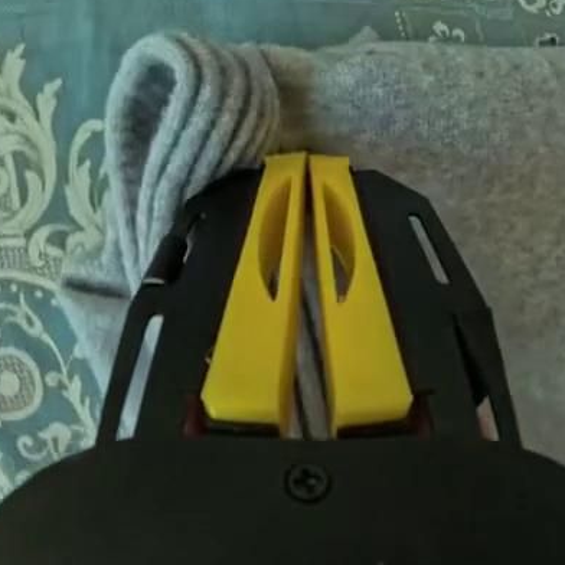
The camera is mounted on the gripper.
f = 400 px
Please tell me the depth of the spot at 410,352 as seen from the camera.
7.5 centimeters

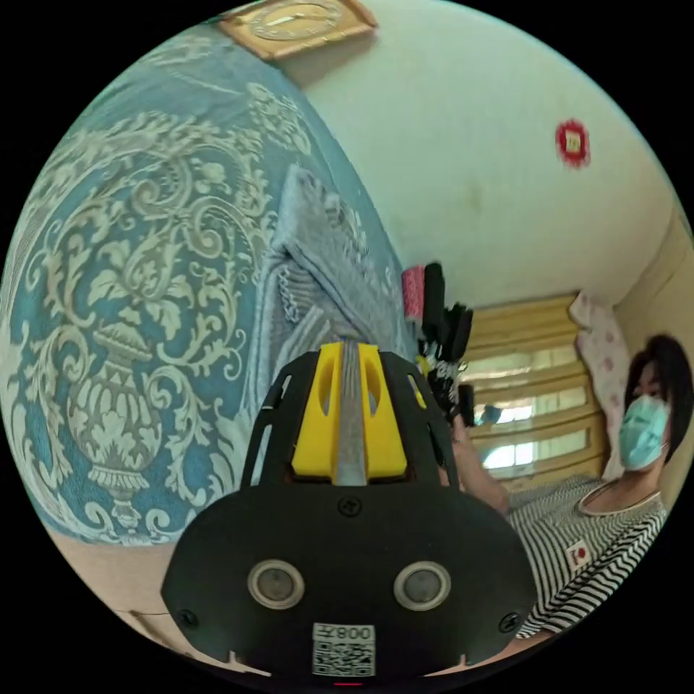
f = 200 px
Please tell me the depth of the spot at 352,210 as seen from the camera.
55.8 centimeters

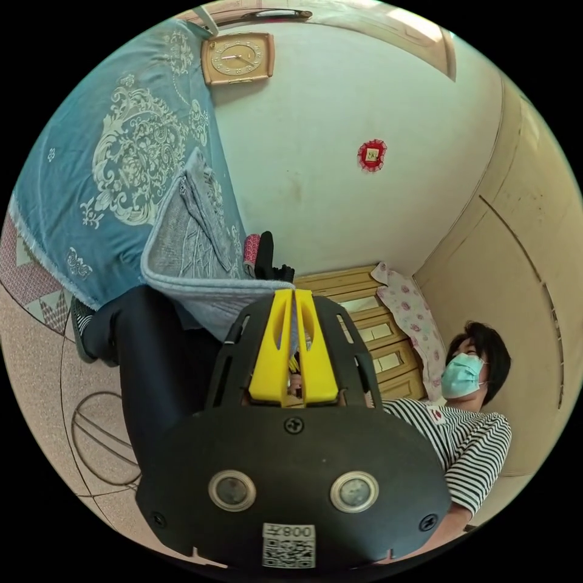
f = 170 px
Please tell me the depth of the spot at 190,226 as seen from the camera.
47.6 centimeters

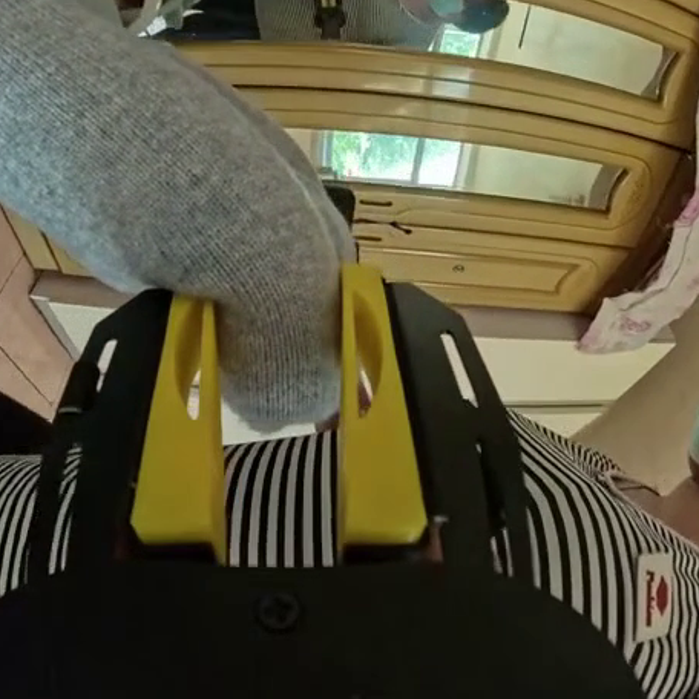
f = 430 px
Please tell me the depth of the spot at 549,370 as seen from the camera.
206.7 centimeters

